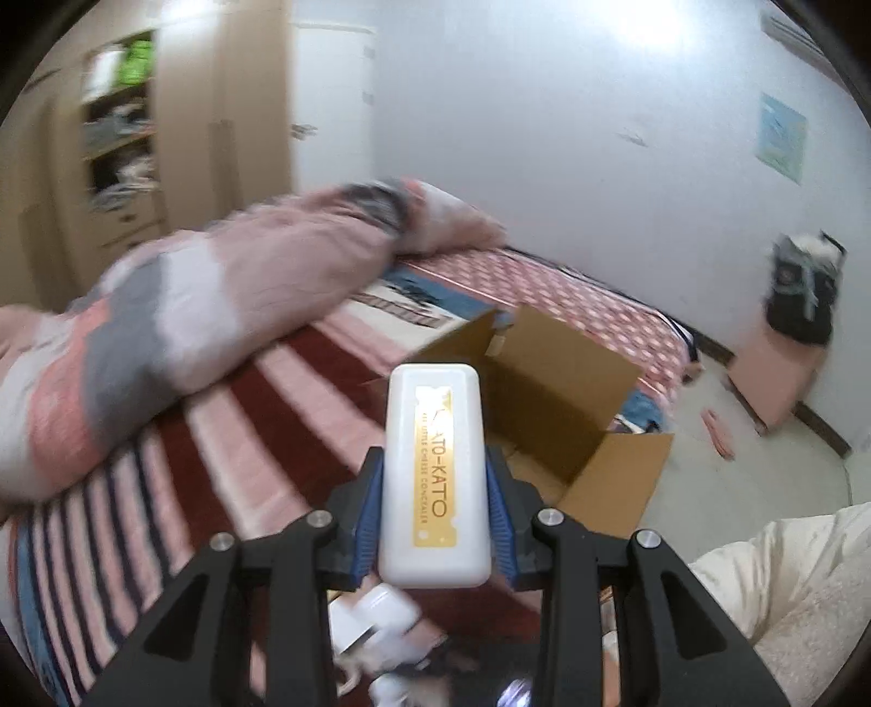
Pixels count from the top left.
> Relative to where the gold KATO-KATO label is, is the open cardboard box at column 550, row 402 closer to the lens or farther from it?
farther
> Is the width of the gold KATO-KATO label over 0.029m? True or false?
false
